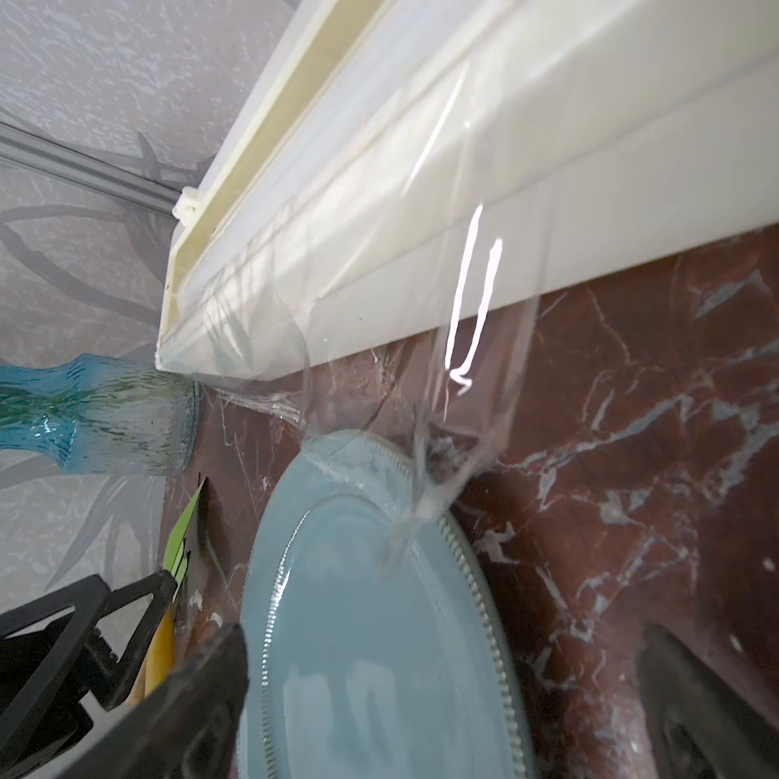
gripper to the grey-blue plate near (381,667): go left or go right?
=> Left.
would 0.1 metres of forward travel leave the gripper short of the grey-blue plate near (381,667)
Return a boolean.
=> False
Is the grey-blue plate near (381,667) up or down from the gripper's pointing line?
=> Down.
